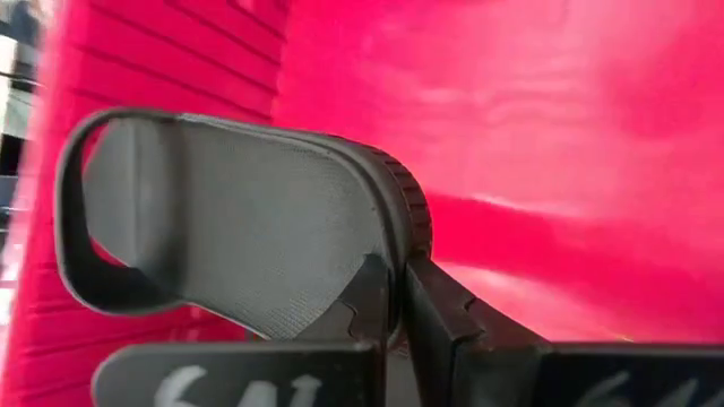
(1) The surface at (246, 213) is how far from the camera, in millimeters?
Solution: Estimated at 140 millimeters.
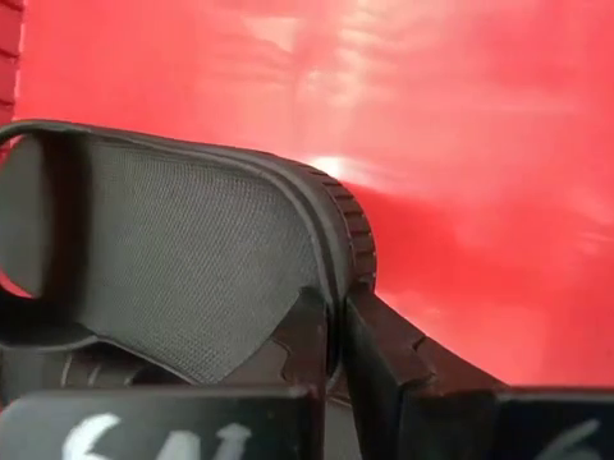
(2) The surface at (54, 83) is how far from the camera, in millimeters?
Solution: Estimated at 268 millimeters.
